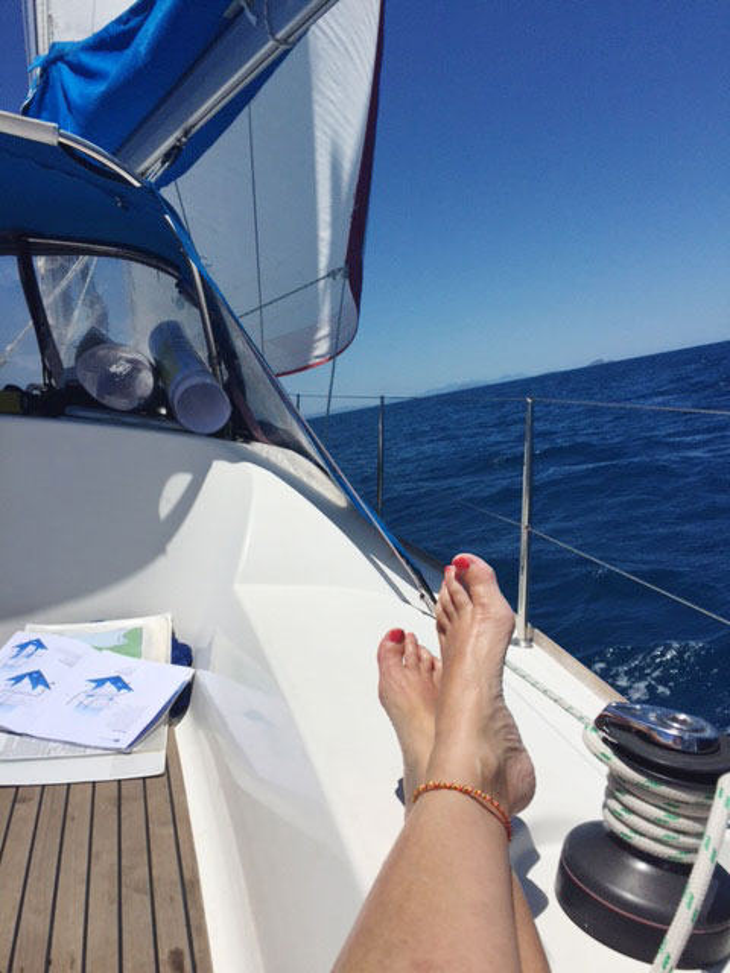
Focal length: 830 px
**Question:** How much distance separates the camera from the orange beaded bracelet at [473, 795] (inches)? No need to be exact.
**Answer:** Approx. 27 inches.

**Question:** How much distance separates the camera from the surface at [628, 835] (inches)? No need to be exact.
**Answer:** Approx. 26 inches.

**Question:** How much distance separates the camera from the surface at [78, 836] (inches)? No need to be exact.
**Answer:** Approx. 40 inches.

**Question:** How much distance separates the camera from the surface at [680, 792] (inches)? No need to be exact.
**Answer:** Approx. 25 inches.

**Question:** How much distance separates the camera from the surface at [382, 785] (inches)? No need to be exact.
**Answer:** Approx. 32 inches.

**Question:** How far from the surface at [680, 792] is the orange beaded bracelet at [473, 795] (inches)? No need to be exact.
**Answer:** Approx. 7 inches.

